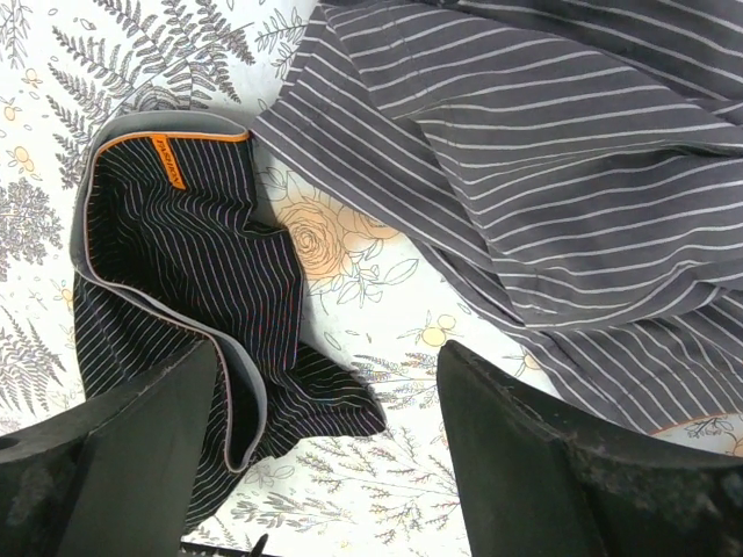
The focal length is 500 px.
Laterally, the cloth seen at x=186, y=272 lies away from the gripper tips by 8 centimetres left.
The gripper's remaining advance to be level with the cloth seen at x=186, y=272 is 10 centimetres.
